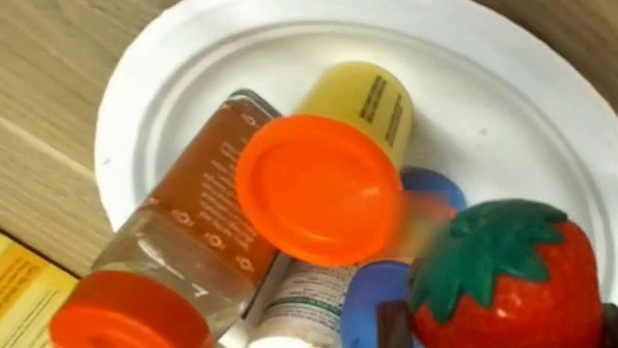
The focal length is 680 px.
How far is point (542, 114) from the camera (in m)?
0.208
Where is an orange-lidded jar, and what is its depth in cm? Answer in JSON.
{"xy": [149, 310], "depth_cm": 18.6}
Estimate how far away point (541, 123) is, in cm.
21.2
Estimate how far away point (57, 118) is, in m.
0.285
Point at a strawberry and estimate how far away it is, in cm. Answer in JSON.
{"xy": [506, 308], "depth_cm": 15.1}
